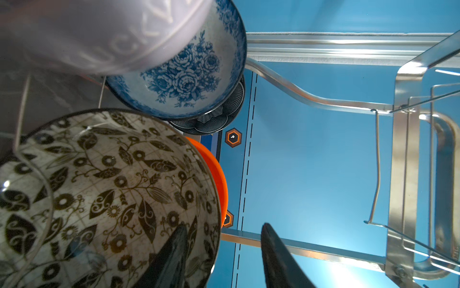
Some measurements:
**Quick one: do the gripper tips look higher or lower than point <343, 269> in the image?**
The gripper tips are higher in the image.

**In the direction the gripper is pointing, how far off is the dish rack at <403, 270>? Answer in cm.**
I'd say 5.1 cm.

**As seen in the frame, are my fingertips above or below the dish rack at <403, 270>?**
In the frame, the fingertips are above the dish rack at <403, 270>.

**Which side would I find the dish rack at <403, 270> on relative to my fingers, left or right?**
Going by the photo, right.

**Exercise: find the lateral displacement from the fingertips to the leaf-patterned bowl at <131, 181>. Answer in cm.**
Best guess: 7.6 cm left.

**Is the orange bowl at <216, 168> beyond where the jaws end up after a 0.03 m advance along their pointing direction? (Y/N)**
Y

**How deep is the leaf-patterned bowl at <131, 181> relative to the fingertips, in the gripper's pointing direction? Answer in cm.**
The leaf-patterned bowl at <131, 181>: 3.9 cm.

